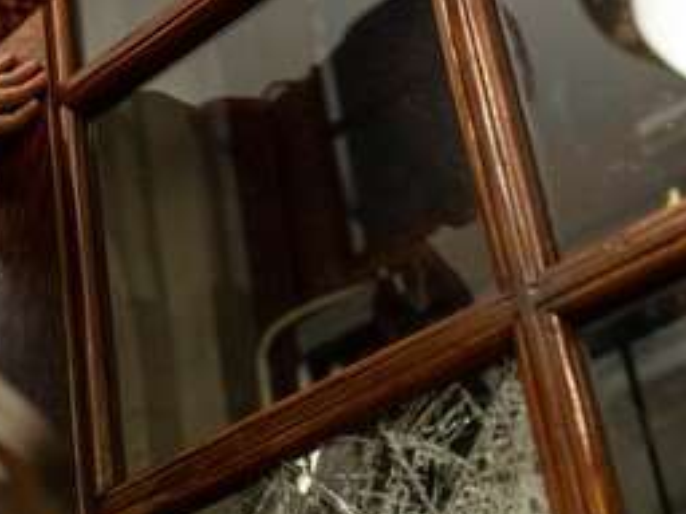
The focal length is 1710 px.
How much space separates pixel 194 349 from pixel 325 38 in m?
0.21

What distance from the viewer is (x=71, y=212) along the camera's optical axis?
1112 millimetres

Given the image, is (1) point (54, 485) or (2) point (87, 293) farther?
(2) point (87, 293)

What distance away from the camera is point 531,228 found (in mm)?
866

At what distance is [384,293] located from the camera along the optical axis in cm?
96

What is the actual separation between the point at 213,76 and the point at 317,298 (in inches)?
7.6

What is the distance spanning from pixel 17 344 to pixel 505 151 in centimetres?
36

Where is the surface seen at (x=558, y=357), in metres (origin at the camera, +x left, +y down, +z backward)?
(-0.10, 0.05, -0.83)

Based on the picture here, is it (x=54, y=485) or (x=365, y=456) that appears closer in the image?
(x=54, y=485)

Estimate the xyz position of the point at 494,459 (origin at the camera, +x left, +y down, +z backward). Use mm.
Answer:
(-74, 100, -857)

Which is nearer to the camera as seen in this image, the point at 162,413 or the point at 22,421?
the point at 22,421

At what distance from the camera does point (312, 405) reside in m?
0.94

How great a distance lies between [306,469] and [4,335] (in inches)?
10.2

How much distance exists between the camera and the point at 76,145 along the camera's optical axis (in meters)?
1.14

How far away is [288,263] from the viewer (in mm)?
1058

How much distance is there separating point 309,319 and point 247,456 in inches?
3.9

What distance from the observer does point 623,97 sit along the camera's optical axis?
90cm

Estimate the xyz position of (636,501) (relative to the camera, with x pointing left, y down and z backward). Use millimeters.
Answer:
(-132, 112, -799)

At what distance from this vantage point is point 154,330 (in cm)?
109

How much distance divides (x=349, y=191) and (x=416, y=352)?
0.56 feet

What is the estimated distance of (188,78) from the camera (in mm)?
1138
